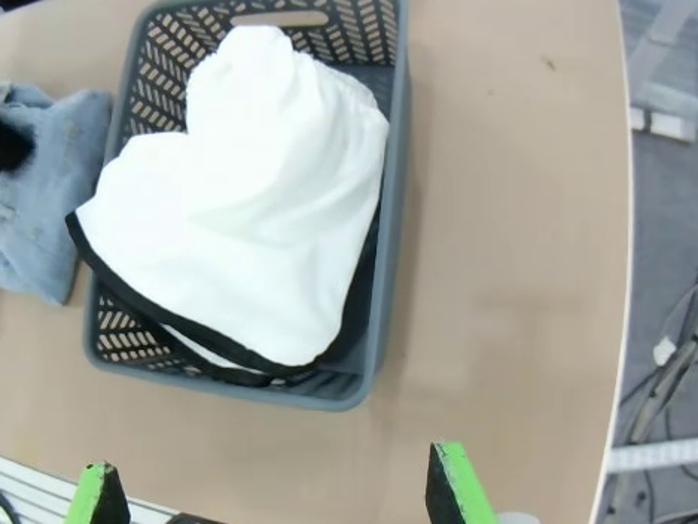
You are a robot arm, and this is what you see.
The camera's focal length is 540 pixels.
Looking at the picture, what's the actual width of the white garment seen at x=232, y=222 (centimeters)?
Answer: roughly 16.5 centimeters
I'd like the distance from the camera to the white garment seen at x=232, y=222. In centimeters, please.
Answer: The camera is 33.3 centimeters from the white garment seen at x=232, y=222.
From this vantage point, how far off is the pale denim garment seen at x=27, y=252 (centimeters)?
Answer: Looks like 51.5 centimeters.
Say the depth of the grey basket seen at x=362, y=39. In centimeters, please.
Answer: 40.8 centimeters or so.
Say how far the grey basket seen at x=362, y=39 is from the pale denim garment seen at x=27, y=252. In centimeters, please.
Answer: Close to 39.0 centimeters.
